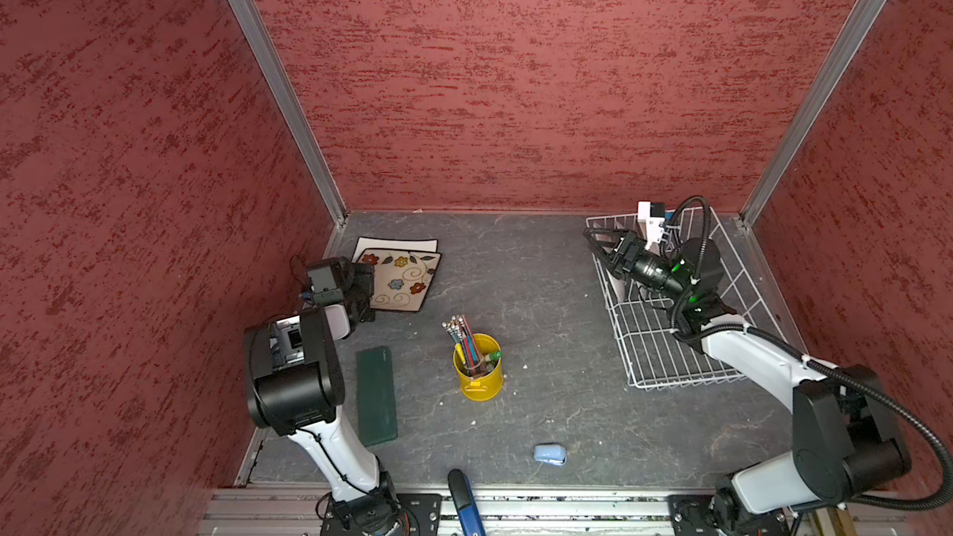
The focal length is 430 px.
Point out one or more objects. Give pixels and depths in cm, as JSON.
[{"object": "green rectangular block", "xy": [374, 380], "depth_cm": 90.5}, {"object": "coloured pencils bundle", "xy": [466, 347], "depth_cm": 81.9}, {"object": "yellow pencil cup", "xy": [480, 375], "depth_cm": 81.1}]
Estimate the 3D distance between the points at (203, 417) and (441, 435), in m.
0.416
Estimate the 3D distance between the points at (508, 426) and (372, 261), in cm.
54.8
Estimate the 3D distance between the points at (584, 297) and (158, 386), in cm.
82.4
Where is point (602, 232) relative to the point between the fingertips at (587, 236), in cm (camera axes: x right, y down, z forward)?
1.8, -0.5, -5.5
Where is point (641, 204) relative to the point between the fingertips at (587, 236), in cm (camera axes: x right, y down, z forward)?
9.4, -5.6, -2.1
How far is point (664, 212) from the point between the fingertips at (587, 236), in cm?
14.1
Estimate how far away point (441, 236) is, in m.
1.192
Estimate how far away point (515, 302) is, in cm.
105.7
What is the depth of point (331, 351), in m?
0.535
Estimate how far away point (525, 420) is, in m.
0.867
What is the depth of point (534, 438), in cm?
84.8
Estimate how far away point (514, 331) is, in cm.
100.0
